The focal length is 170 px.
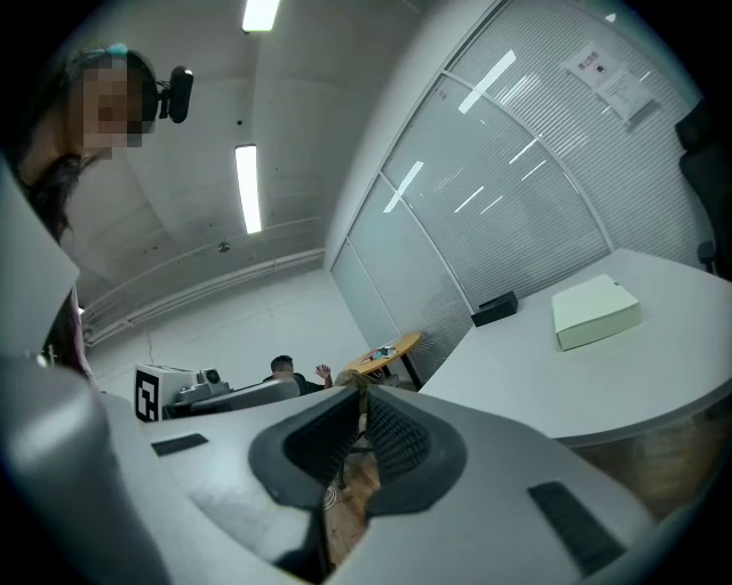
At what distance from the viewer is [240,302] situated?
258.3cm

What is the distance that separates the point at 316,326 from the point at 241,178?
227.5cm

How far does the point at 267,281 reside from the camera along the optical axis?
2.845 meters

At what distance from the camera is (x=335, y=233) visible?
2.544 m

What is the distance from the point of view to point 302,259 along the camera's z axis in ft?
9.177

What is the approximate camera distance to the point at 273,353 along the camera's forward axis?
97.37 inches

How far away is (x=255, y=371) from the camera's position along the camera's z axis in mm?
2296

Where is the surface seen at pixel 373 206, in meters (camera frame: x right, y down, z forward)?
(0.071, -0.982, 1.742)

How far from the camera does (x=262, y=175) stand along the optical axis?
76.32 inches

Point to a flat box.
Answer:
(595,312)

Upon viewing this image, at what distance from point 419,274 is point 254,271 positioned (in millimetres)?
2350

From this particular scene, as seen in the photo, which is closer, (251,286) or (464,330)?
(464,330)

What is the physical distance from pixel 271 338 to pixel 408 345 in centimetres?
222.6

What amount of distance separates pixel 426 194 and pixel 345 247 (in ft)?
4.781

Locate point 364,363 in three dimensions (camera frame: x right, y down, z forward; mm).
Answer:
(-24, 619, 1530)

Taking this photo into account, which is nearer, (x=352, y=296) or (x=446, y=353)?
(x=446, y=353)

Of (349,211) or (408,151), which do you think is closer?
(408,151)

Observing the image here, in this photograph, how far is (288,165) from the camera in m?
2.000
